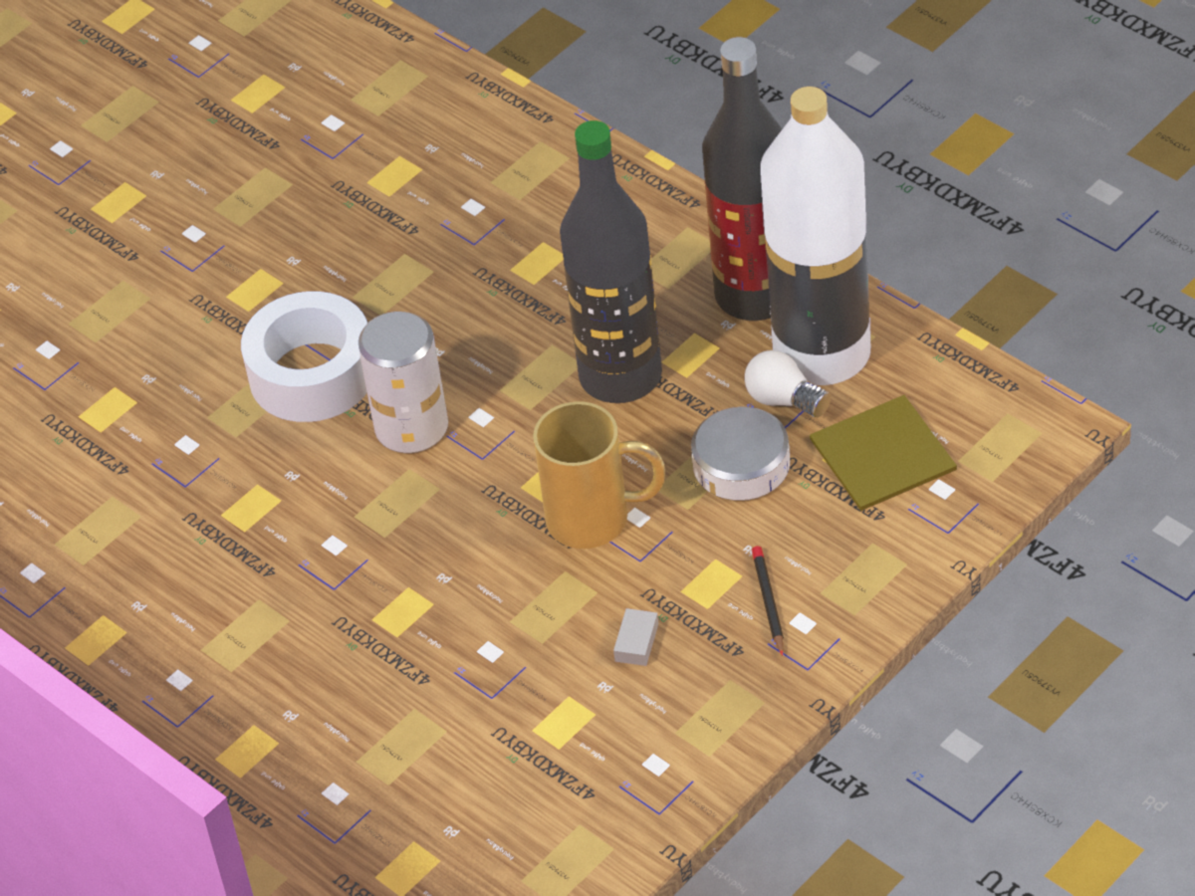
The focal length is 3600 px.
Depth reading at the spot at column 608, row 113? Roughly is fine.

Approximately 4.5 meters.

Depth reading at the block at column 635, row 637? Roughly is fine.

Approximately 3.0 meters.

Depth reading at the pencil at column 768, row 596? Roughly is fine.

Approximately 3.1 meters.

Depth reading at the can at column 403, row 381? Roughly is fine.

Approximately 3.1 meters.

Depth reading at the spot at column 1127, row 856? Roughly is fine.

Approximately 3.7 meters.

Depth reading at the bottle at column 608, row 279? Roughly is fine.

Approximately 3.1 meters.

